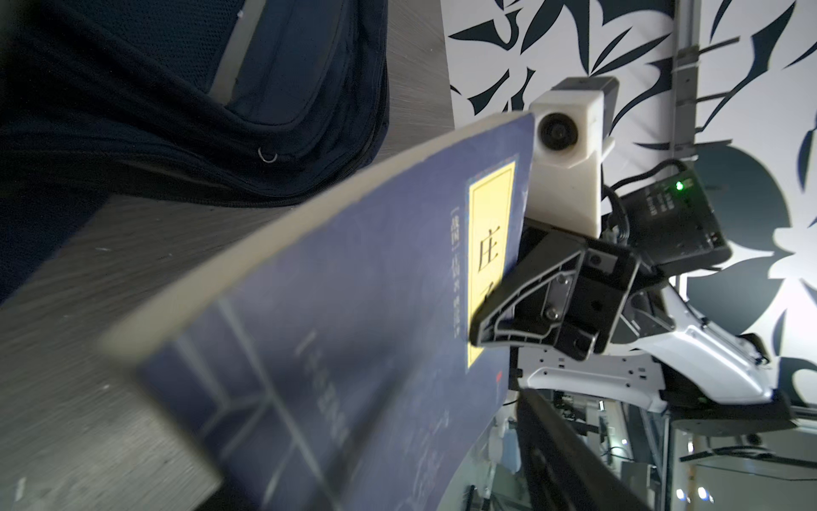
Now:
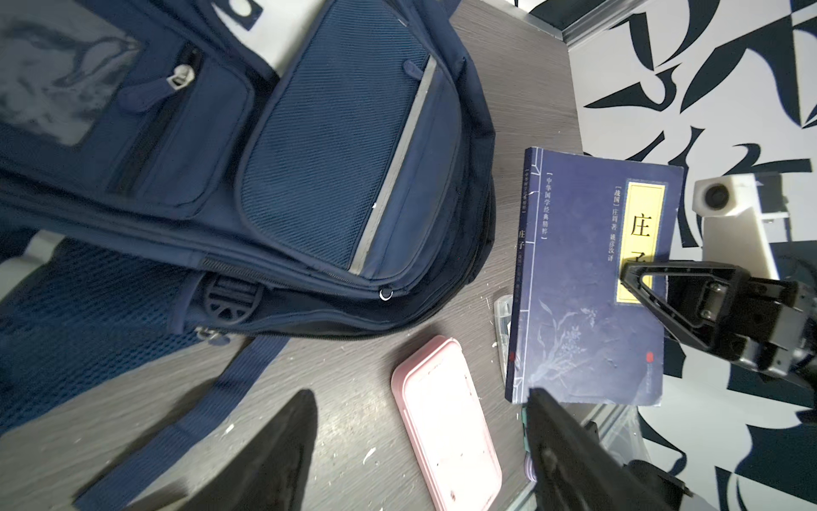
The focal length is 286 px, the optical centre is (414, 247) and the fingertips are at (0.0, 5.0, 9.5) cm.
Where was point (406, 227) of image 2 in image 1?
[290, 63]
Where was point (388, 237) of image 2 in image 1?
[266, 68]
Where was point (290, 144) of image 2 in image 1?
out of view
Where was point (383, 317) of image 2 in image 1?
[266, 183]
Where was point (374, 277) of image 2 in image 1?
[250, 117]
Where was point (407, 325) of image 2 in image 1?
[297, 198]
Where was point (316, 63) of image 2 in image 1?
out of view
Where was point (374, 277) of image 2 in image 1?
[249, 118]
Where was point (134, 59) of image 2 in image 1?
out of view
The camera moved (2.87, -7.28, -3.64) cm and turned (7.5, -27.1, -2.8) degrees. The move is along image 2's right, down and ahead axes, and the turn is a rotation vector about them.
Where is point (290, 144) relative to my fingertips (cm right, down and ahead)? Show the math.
Match in image 1: out of view, so can't triangulate
Depth ≈ 21.3 cm
Right of the camera ≈ -9.3 cm
Down from the camera ≈ -7.2 cm
Offset = (right, down, depth) - fingertips = (-9.3, -7.2, 21.3) - (0.0, 5.0, 9.5) = (-9.3, -12.2, 11.8) cm
Would closing now pinch that exact spot? no
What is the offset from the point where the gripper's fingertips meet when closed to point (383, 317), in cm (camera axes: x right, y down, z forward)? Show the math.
Match in image 1: (266, 183)
Lens distortion: small, but non-square pixels can throw off triangulation
Depth ≈ 25.4 cm
Right of the camera ≈ -2.8 cm
Down from the camera ≈ 5.8 cm
Offset = (right, down, depth) - fingertips = (-2.8, 5.8, 25.4) - (0.0, 5.0, 9.5) = (-2.8, 0.8, 15.9) cm
Would closing now pinch that exact spot? no
